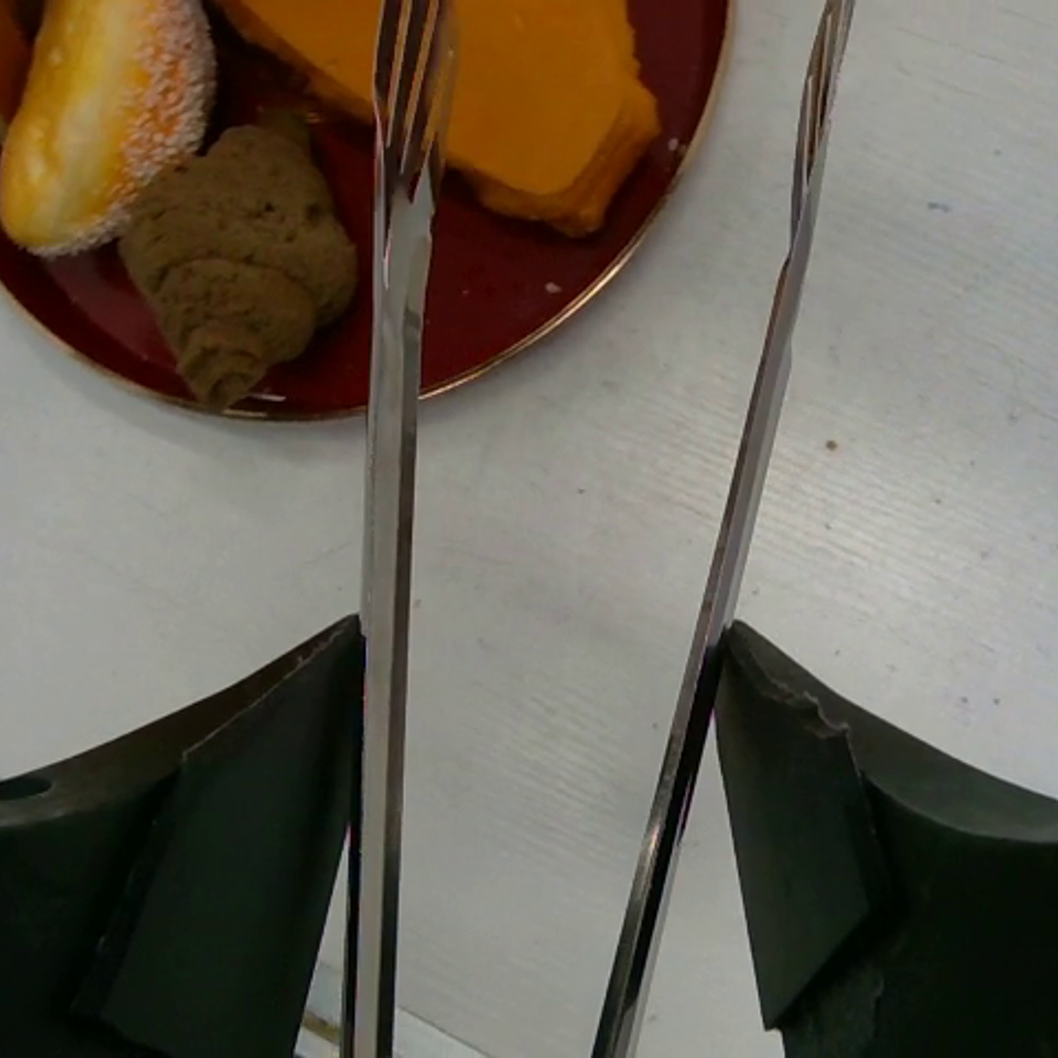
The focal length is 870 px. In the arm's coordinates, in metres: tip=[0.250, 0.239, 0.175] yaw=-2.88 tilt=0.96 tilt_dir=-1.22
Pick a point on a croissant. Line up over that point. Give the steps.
Croissant: at (239, 258)
Where the gripper would land: (617, 619)
Offset right in the image ~ -0.113 m
Offset up in the image ~ 0.110 m
Image right, in the arm's axes = (cos(yaw), sin(yaw)) = (cos(-2.88), sin(-2.88)) = (-0.966, -0.259)
Image up, in the arm's axes = (-sin(yaw), cos(yaw)) = (0.259, -0.966)
Move = offset right * image right + offset up * image up = -0.113 * (-0.966, -0.259) + 0.110 * (0.259, -0.966) = (0.138, -0.077) m
Goal = tip + move = (0.250, 0.239) + (0.138, -0.077) = (0.388, 0.162) m
Length of the move = sqrt(0.138**2 + (-0.077)**2) = 0.158 m
Lined up before moving (within 0.02 m)? 0.158 >= 0.02, so no
